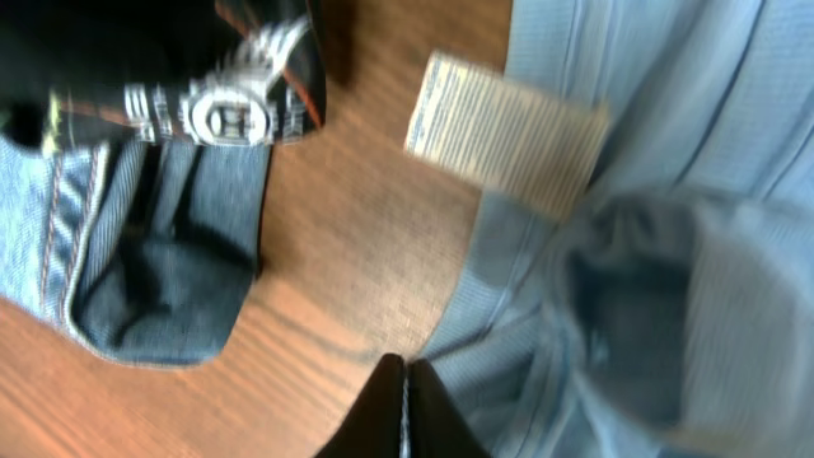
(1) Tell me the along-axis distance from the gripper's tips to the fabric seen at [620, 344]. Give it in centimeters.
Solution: About 1.3 centimeters
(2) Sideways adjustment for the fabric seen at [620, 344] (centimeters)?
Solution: 5.7 centimeters right
